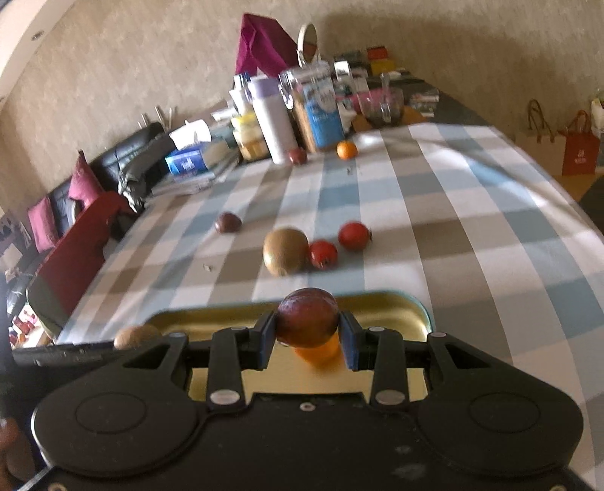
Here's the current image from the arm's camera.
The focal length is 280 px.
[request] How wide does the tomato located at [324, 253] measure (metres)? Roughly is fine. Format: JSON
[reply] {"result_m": 0.03}
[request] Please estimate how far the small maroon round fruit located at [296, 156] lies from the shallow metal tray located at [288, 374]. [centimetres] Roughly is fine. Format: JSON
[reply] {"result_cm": 42}
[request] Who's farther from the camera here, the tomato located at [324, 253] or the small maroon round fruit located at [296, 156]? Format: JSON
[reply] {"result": "small maroon round fruit"}
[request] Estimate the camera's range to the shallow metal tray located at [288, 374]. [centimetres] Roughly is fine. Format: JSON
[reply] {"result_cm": 23}
